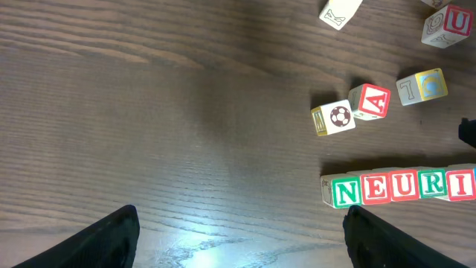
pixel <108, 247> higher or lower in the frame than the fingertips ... lower
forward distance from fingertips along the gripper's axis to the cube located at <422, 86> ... 17 centimetres
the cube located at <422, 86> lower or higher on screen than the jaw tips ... higher
